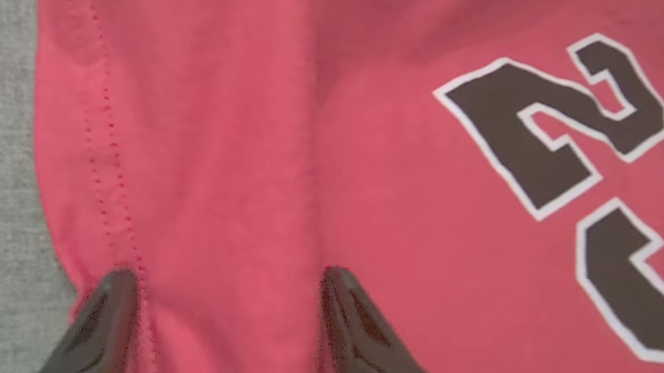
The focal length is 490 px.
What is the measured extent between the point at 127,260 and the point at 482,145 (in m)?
0.10

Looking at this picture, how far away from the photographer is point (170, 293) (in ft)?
0.31

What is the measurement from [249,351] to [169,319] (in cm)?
1.8

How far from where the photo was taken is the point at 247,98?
11.2cm

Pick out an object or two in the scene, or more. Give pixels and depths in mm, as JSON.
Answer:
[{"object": "garment", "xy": [287, 163], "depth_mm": 107}]

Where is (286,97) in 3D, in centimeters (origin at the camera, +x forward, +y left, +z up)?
(11.2, 1.0, 1.9)

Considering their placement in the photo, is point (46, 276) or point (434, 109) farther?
point (434, 109)

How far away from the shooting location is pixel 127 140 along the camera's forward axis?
0.10m

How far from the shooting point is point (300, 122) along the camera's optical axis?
11.1cm

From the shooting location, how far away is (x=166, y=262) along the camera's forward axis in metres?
0.10

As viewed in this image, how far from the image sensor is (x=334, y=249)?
0.11 m

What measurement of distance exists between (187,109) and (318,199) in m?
0.04

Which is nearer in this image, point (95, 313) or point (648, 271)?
point (95, 313)

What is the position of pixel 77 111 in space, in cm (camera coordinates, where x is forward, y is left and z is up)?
(10.4, 5.6, 1.7)

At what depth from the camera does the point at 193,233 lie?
10.0cm

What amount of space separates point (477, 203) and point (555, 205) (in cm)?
2.3

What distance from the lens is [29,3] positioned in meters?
0.11

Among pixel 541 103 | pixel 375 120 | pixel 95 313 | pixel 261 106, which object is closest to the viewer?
pixel 95 313
